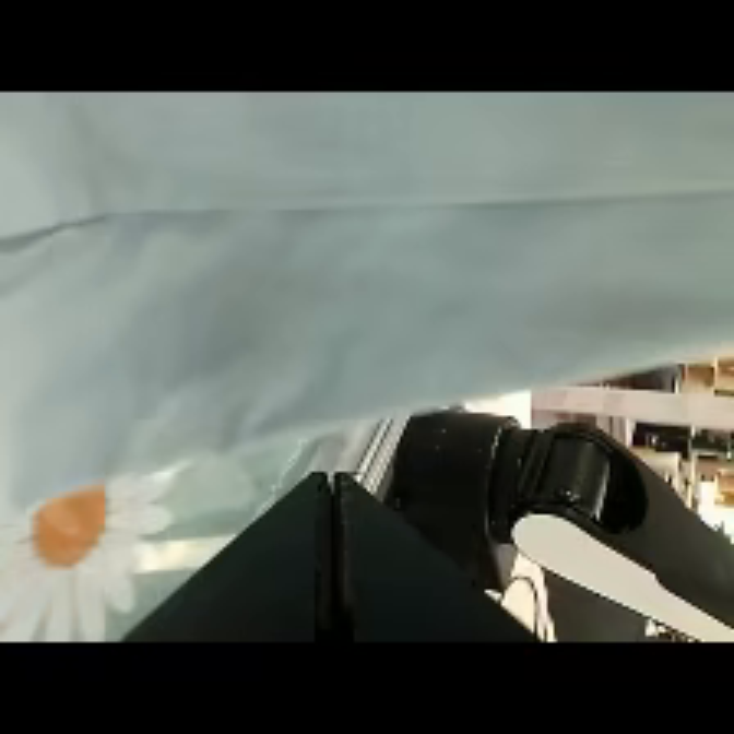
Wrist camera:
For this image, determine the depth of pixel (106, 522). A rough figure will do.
Estimated at 33 cm.

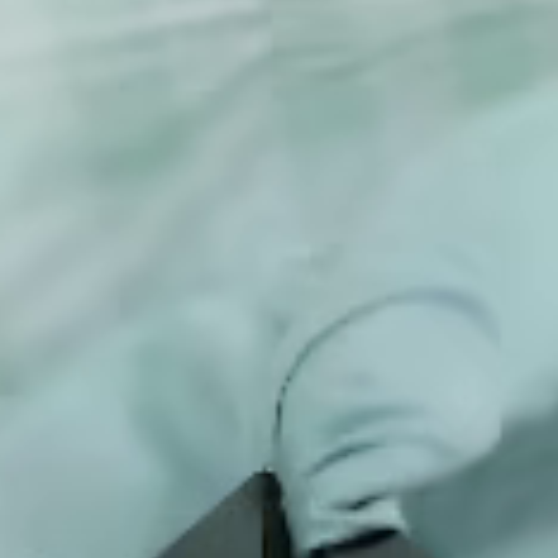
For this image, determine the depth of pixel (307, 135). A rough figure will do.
Estimated at 43 cm.

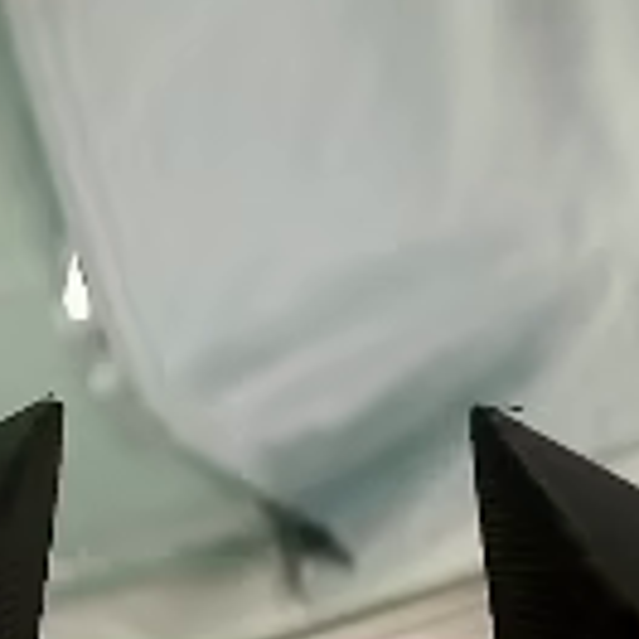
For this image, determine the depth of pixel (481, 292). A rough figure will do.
Estimated at 40 cm.

